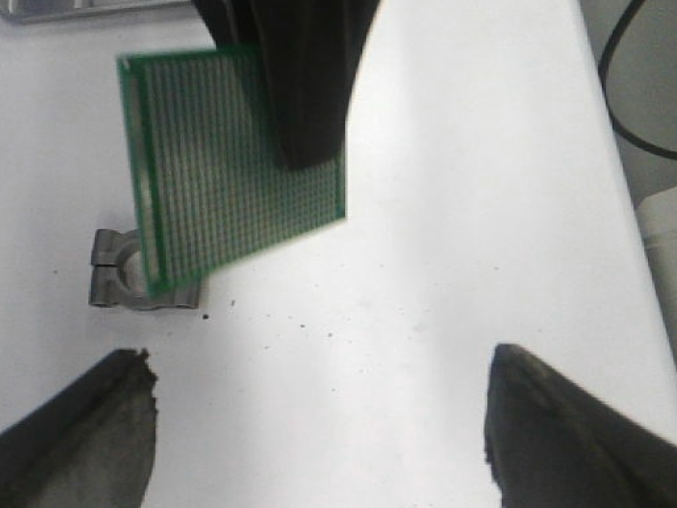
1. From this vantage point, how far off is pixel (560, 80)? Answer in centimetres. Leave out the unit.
34.3
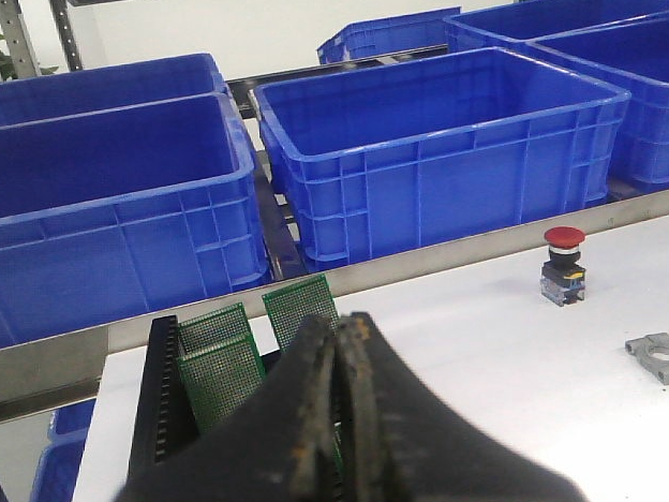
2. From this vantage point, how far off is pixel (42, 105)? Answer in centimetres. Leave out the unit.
100.8
